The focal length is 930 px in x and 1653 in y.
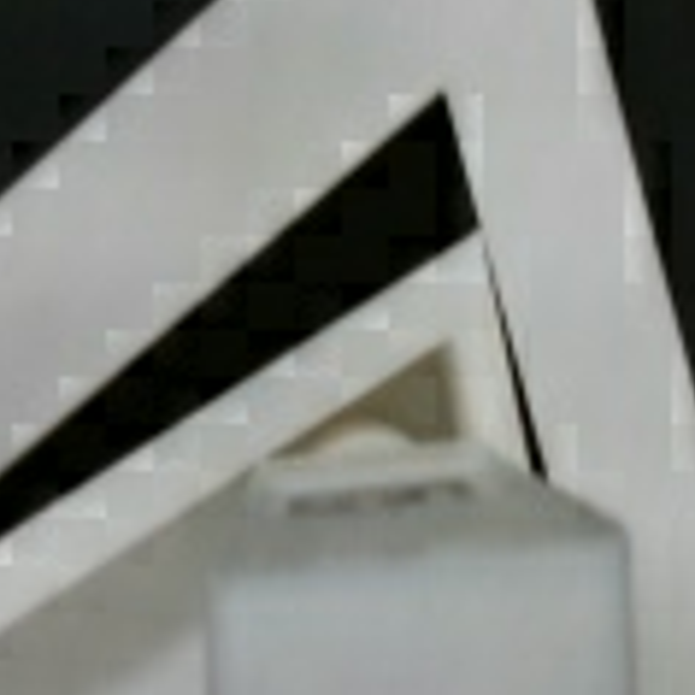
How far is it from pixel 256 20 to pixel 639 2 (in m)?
0.06

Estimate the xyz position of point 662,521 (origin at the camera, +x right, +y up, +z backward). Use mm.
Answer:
(43, -13, -127)

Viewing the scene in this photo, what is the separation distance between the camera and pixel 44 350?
0.14 m

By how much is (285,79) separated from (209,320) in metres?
0.02

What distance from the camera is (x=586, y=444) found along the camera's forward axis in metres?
0.13

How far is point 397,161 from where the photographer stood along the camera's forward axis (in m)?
0.13

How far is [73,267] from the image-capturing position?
13.7 centimetres

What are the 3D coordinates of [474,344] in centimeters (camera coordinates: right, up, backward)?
(1.8, 0.0, -13.0)

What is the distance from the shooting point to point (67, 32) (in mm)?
165

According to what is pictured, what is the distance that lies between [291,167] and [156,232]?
0.068 feet

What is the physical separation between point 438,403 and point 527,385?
0.01 meters

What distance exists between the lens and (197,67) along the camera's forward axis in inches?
5.19

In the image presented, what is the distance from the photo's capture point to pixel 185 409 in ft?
0.45

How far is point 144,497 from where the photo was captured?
5.42 inches

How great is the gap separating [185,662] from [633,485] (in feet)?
0.21

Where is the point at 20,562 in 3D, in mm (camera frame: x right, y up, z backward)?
(-49, -18, -141)

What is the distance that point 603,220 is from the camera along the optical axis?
0.411ft
